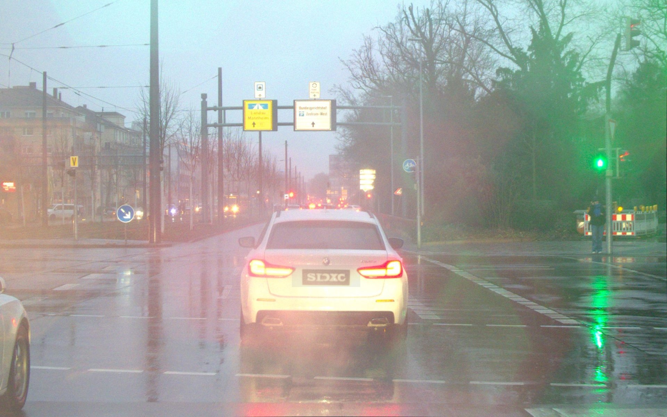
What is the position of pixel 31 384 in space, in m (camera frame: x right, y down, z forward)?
(-2.21, 1.32, 8.79)

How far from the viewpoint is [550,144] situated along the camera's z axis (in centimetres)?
5873

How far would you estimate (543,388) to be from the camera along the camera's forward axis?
1055 centimetres

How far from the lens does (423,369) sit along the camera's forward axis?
11938 mm

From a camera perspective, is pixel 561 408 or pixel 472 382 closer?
pixel 561 408

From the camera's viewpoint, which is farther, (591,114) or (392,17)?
(392,17)

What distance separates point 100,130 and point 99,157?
1010mm

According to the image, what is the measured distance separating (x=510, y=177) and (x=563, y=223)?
3156mm

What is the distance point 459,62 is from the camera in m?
66.3

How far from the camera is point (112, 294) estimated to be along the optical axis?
40630 mm

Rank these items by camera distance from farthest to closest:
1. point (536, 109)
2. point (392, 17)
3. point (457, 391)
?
1. point (392, 17)
2. point (536, 109)
3. point (457, 391)

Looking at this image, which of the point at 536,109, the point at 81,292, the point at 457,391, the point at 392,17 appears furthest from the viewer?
the point at 392,17

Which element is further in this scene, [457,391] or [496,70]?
[496,70]

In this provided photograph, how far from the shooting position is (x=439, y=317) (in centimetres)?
1209

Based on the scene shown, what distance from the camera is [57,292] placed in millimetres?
40158

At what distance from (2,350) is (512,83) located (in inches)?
2132

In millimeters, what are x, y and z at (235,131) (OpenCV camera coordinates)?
(-5281, -3990, 65436)

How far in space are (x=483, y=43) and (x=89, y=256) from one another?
33302 mm

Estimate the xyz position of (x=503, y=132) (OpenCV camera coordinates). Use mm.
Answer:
(8005, -3302, 55266)

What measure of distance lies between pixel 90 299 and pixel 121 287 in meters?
4.69

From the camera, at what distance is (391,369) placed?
11965 millimetres

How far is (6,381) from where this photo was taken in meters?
8.06

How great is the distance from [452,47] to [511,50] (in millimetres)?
6716
